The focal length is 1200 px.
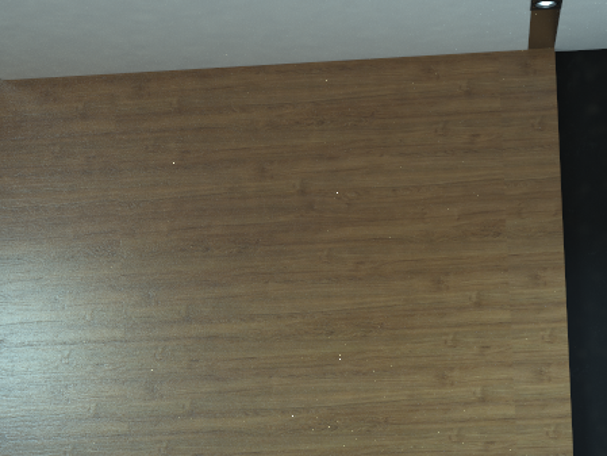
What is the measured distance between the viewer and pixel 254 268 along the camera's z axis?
30.1 ft

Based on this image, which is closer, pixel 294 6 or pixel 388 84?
pixel 294 6

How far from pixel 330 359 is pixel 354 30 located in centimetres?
241

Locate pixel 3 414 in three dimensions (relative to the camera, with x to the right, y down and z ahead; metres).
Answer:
(-2.29, 1.44, 9.38)

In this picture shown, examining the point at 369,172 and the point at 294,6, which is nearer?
the point at 294,6

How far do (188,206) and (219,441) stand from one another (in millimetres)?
1801

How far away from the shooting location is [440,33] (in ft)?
28.1

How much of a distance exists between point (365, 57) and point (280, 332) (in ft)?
7.09

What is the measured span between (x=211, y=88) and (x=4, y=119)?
63.8 inches

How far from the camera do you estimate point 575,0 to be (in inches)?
310

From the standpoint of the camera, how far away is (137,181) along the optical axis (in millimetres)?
9411

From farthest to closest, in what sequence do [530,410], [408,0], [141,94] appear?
1. [141,94]
2. [530,410]
3. [408,0]

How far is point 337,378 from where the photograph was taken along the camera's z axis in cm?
898

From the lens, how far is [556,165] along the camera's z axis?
29.2ft

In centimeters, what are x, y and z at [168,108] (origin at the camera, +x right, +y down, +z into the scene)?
(-101, -89, 943)

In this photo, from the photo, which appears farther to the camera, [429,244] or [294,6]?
[429,244]

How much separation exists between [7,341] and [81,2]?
2942 mm

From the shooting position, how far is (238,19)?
819cm

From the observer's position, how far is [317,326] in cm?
905

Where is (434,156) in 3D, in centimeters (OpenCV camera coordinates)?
(99, -54, 906)

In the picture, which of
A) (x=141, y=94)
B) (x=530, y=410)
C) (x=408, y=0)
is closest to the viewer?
(x=408, y=0)

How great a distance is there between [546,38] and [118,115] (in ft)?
10.8

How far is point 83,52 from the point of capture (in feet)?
29.3
